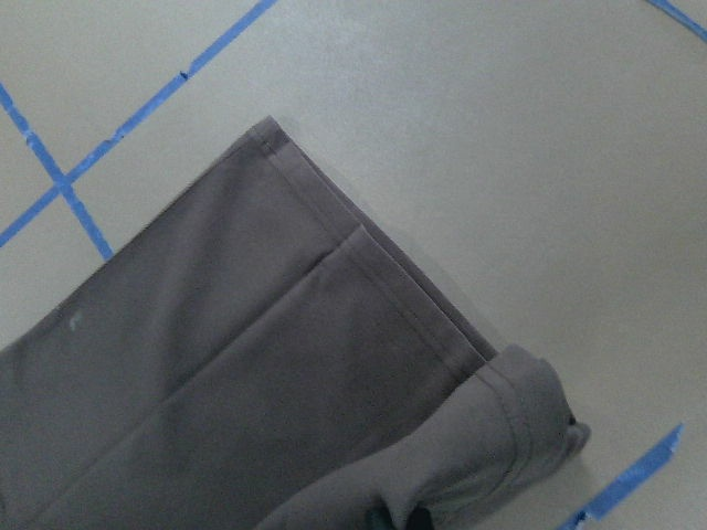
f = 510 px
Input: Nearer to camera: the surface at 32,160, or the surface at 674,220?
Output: The surface at 674,220
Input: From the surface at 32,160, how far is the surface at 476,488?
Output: 409mm
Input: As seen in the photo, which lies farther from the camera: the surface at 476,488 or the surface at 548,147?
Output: The surface at 548,147
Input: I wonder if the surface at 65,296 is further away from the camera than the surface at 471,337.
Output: Yes
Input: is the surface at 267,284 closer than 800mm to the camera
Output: Yes
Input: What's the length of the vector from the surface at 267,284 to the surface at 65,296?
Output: 158mm
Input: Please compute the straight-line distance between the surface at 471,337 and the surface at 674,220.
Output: 137mm
